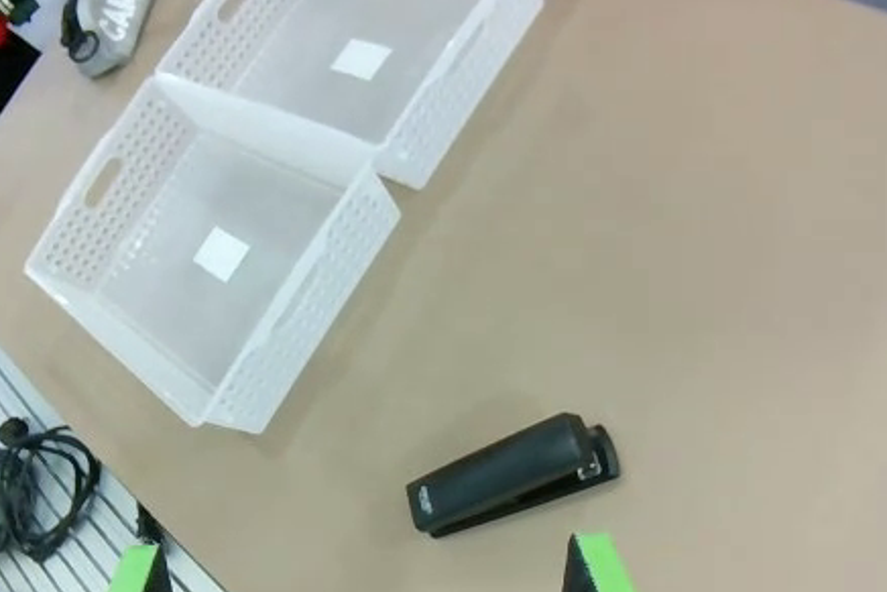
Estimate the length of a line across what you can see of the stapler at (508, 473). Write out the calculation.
Actual span ~ 12.0 cm
Opposite edges: (410, 508), (608, 439)
Span in pixels = sqrt((608 - 410)**2 + (508 - 439)**2) = 210 px
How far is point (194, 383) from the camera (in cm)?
56.3
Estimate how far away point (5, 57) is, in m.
1.750
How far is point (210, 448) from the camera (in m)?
0.548
